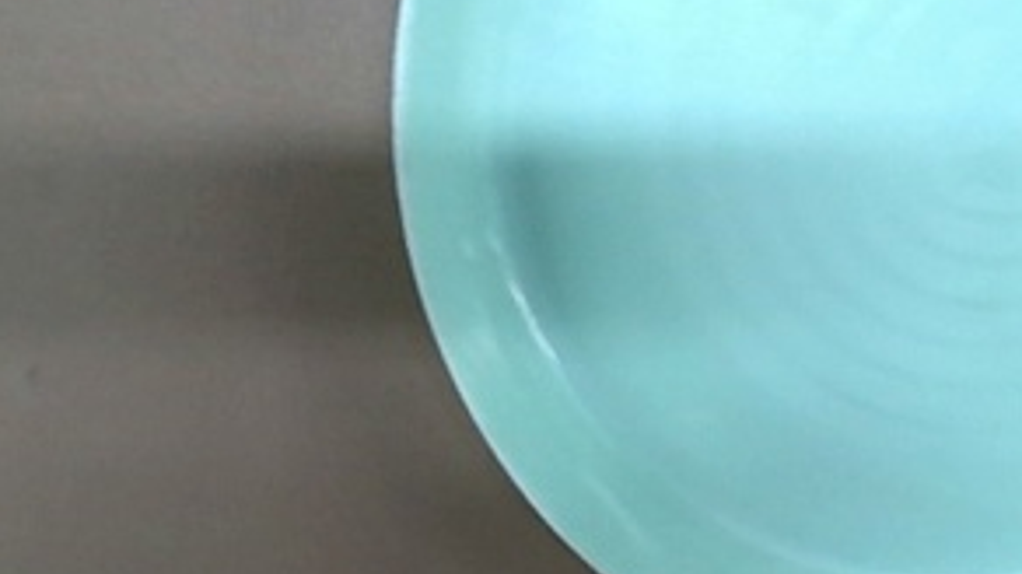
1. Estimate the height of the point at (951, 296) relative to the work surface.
It's 0 millimeters up.
